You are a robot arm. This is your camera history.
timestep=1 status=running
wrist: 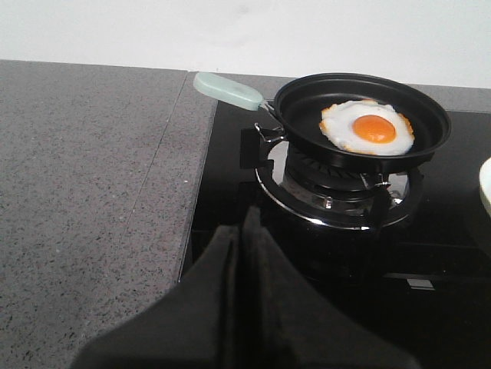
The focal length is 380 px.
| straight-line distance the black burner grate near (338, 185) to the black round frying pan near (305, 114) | 0.091m |
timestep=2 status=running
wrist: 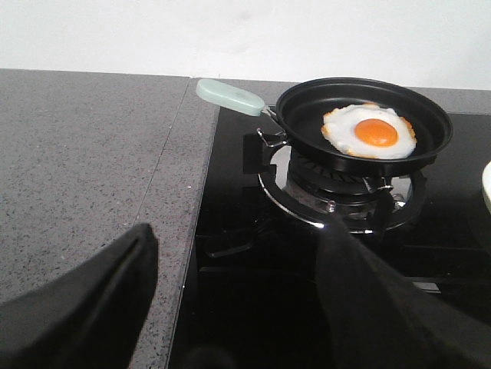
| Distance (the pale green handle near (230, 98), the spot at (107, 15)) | 0.363m |
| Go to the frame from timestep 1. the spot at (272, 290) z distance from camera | 0.079m |
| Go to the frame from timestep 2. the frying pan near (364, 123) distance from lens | 0.369m |
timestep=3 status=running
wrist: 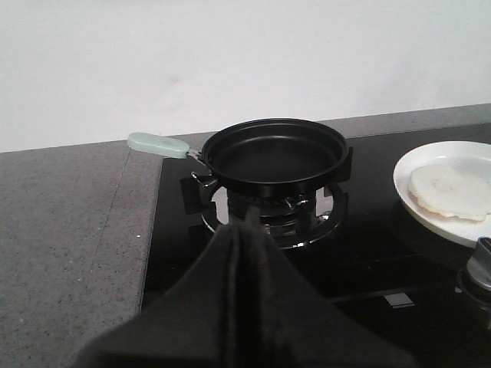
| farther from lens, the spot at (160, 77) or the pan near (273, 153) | the spot at (160, 77) |
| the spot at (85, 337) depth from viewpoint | 0.324m |
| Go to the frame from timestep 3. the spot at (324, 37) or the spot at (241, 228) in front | the spot at (241, 228) |
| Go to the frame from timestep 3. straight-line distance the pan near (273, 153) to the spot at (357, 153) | 0.180m |
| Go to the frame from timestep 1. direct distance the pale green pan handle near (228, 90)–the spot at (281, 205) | 0.121m |
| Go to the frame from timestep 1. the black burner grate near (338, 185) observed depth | 0.364m |
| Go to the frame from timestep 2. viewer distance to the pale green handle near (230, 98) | 0.346m |
